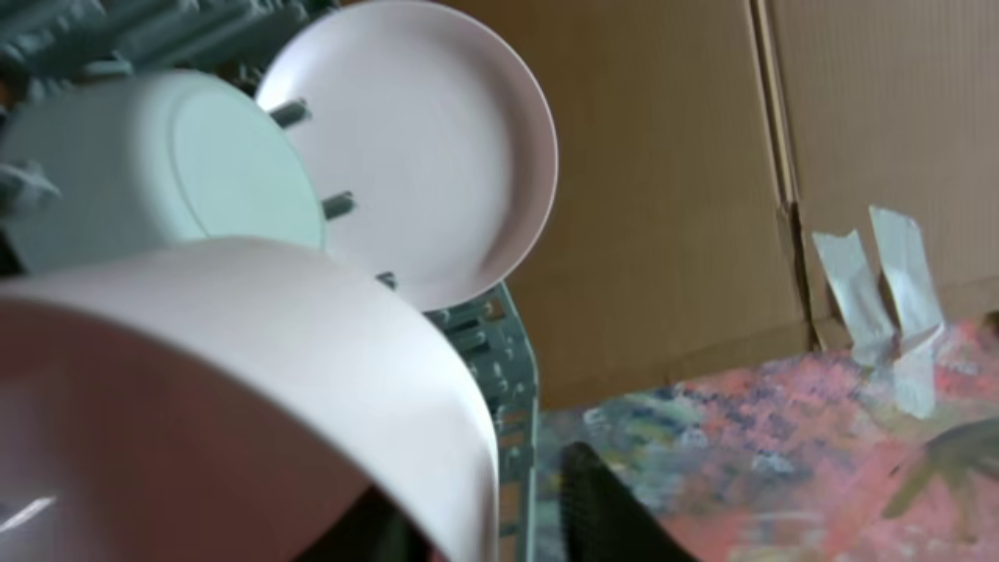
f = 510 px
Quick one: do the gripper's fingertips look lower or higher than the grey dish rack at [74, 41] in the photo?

Lower.

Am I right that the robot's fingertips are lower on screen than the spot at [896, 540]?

Nope.

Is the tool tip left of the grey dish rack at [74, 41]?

Nope.

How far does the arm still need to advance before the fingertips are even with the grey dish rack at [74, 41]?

Approx. 14.4 centimetres.

